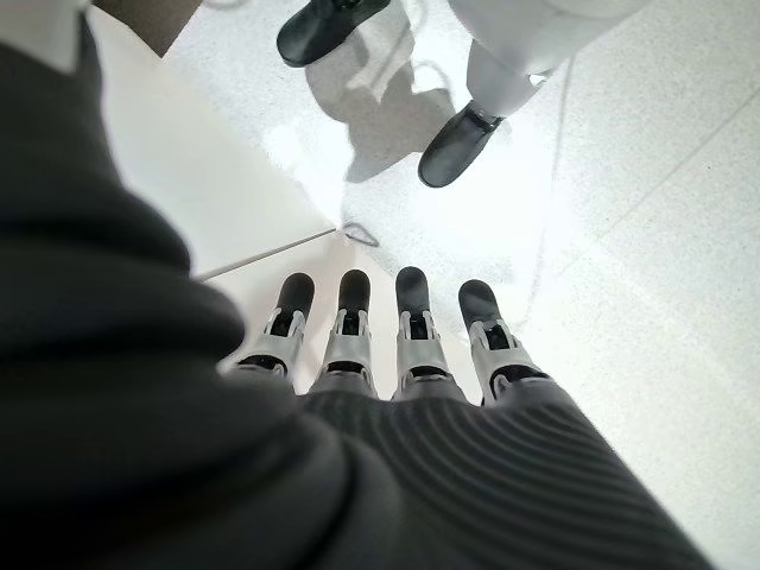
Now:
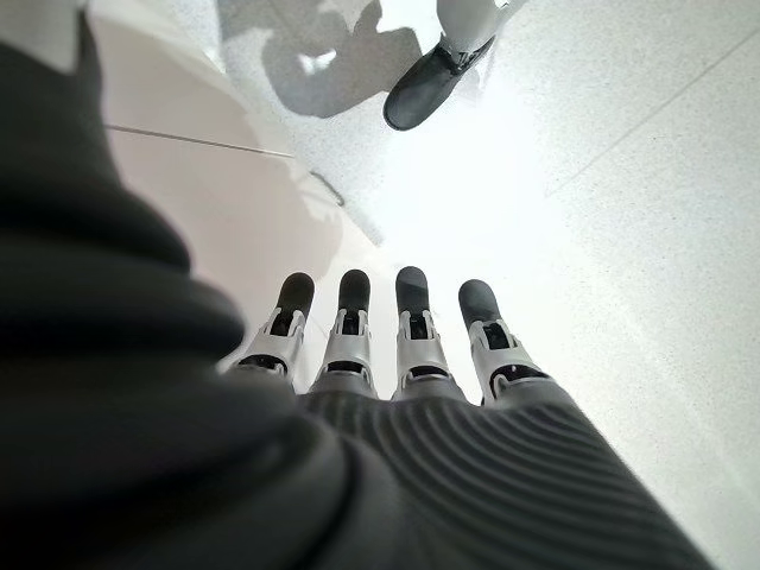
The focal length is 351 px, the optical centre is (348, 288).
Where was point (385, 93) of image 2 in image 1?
[418, 154]
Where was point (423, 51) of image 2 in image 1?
[454, 113]
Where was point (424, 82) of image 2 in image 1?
[456, 142]
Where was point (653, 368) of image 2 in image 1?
[743, 411]
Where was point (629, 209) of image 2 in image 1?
[693, 242]
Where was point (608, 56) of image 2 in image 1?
[646, 92]
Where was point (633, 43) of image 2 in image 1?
[671, 76]
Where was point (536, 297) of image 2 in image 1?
[600, 342]
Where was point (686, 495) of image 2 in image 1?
out of view
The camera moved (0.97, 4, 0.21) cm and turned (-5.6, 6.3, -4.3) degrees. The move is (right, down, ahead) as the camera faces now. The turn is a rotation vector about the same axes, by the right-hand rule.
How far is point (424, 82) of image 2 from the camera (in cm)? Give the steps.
In image 1: (456, 142)
Lens distortion: small
With the camera's turn undone = (456, 142) rotated by (5.6, -6.3, 4.3) degrees = (431, 112)
Parallax in y = 112 - 82 = 30 px
Pixels from centre = 112 - 288 = -176 px
Depth = (focal length × move down - pixels from centre × move ahead) / parallax = (351 × 4 - (-176) × 0.21) / 30 = (1404 - (-36.96)) / 30 = 1440.96 / 30 = 48.0 cm
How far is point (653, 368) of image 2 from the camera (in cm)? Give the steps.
In image 1: (743, 411)
Lens distortion: too large to triangulate
Estimated depth ≈ 60.7 cm
